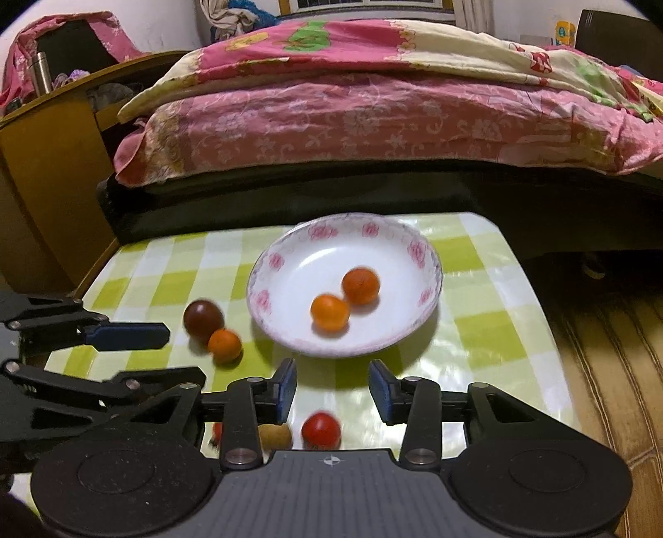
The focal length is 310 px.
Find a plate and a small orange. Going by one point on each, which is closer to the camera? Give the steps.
Plate: at (305, 264), depth ≈ 33.1 cm
Small orange: at (330, 313), depth ≈ 25.6 cm
Depths: 25.6 < 33.1
Closer: small orange
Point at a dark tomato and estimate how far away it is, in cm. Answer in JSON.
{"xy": [321, 430], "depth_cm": 19.2}
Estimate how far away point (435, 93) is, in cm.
30.1
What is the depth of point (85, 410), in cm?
9.4
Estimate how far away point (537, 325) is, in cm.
24.1
